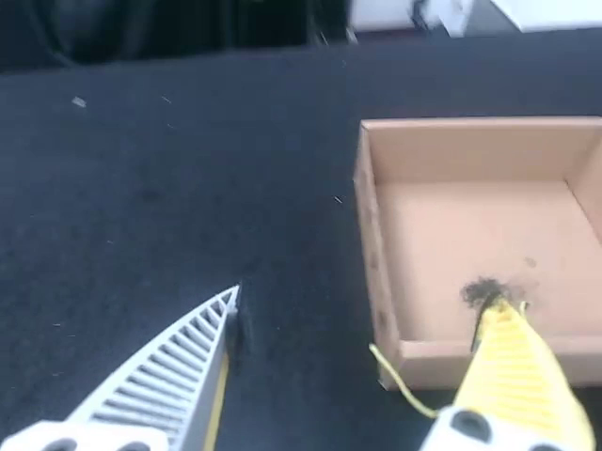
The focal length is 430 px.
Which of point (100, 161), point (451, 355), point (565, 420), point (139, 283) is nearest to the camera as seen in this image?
point (565, 420)

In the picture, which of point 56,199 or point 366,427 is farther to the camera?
point 56,199

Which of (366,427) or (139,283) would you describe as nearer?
(366,427)

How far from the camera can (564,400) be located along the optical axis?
0.266ft

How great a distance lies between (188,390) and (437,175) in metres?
0.26

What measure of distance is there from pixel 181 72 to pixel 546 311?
351 mm

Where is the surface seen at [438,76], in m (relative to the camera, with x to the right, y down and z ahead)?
(0.135, -0.129, 0.389)

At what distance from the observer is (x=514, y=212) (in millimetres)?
290

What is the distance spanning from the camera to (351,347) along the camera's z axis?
0.24 meters

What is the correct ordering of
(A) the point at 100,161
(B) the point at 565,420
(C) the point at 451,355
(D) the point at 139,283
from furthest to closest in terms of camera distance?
(A) the point at 100,161
(D) the point at 139,283
(C) the point at 451,355
(B) the point at 565,420

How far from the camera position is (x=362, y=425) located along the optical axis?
21.6 cm

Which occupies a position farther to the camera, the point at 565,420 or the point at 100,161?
the point at 100,161

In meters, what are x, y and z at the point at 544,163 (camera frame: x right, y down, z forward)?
(0.172, -0.038, 0.291)

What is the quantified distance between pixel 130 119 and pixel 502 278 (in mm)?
310

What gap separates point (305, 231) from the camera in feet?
0.94

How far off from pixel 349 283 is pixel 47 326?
0.18m

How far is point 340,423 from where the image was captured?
217mm

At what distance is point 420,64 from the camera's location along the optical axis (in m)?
0.40

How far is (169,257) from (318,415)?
0.13 metres

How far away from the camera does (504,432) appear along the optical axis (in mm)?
72

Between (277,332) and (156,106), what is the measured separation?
0.771 ft

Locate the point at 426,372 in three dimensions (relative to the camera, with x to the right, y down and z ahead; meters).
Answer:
(0.062, 0.070, 0.196)

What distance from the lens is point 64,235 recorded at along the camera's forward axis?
29.5 centimetres
